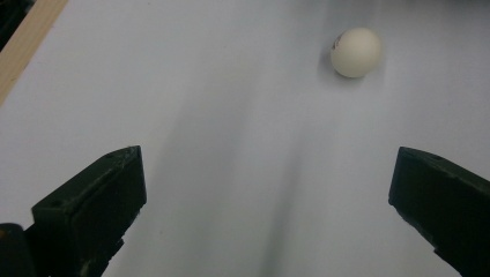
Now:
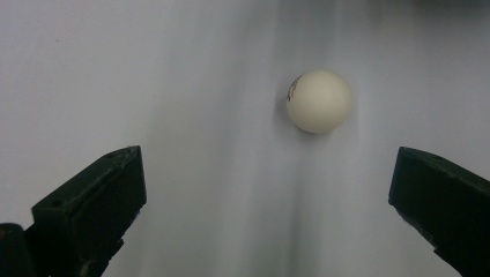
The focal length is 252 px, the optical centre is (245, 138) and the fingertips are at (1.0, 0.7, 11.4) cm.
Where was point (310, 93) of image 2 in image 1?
[350, 45]
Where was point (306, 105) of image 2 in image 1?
[345, 54]
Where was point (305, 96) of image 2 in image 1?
[345, 47]
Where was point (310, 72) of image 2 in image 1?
[353, 28]
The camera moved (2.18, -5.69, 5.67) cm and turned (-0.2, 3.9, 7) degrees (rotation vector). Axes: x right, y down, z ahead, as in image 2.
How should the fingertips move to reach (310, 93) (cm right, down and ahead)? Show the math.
In image 1: (350, 45)
Lens distortion: small
Corrected for the turn = (350, 45) rotated by (0.2, -3.9, -7) degrees = (319, 35)
Disparity in y = 35 − 93 = -58 px
Pixels from centre = 35 − 138 = -103 px
Depth = (focal length × move down − pixels from centre × move ahead) / disparity = (252 × (-5.69) − (-103) × 5.67) / (-58) = (-1433.88 − (-584.01)) / (-58) = -849.87 / (-58) = 14.7 cm
Right of the camera = (x − centre x) × depth / focal length = (310 − 245) × 14.7 / 252 = 3.8 cm
Down from the camera = (y − centre y) × depth / focal length = (93 − 138) × 14.7 / 252 = -2.6 cm
From the fingertips = (right, down, depth) − fingertips = (3.8, -2.6, 14.7) − (1.0, 0.7, 11.4) = (2.8, -3.3, 3.3) cm
Between the fingers? no
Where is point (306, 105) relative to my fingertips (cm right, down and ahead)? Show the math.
In image 1: (345, 54)
Lens distortion: small
Corrected for the turn = (345, 54) rotated by (0.2, -3.9, -7) degrees = (315, 45)
Disparity in y = 45 − 105 = -60 px
Pixels from centre = 45 − 138 = -93 px
Depth = (focal length × move down − pixels from centre × move ahead) / disparity = (252 × (-5.69) − (-93) × 5.67) / (-60) = (-1433.88 − (-527.31)) / (-60) = -906.57 / (-60) = 15.1 cm
Right of the camera = (x − centre x) × depth / focal length = (306 − 245) × 15.1 / 252 = 3.7 cm
Down from the camera = (y − centre y) × depth / focal length = (105 − 138) × 15.1 / 252 = -2.0 cm
From the fingertips = (right, down, depth) − fingertips = (3.7, -2.0, 15.1) − (1.0, 0.7, 11.4) = (2.7, -2.7, 3.7) cm
Between the fingers? no
